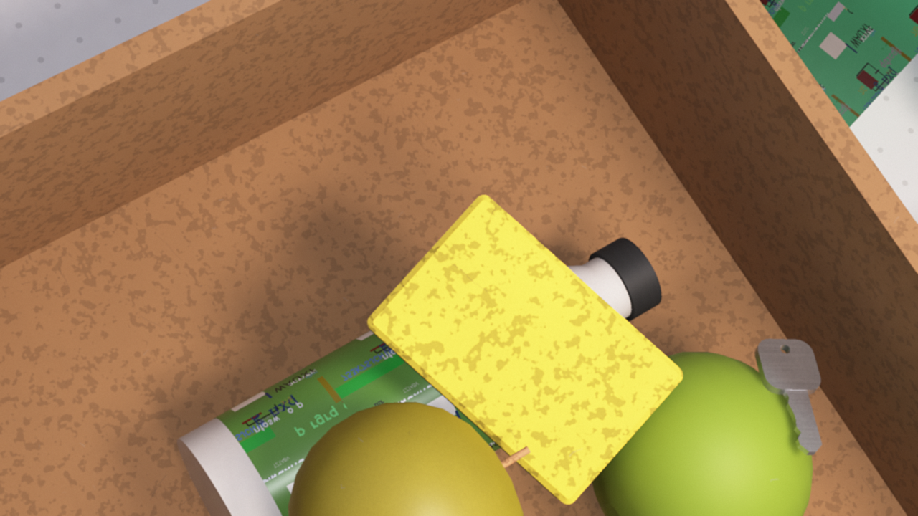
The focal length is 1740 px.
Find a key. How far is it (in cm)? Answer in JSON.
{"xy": [792, 383], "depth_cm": 62.2}
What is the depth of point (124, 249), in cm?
67.8
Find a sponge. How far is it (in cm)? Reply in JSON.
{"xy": [525, 349], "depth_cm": 59.0}
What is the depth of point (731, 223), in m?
0.701
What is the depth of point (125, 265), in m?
0.676
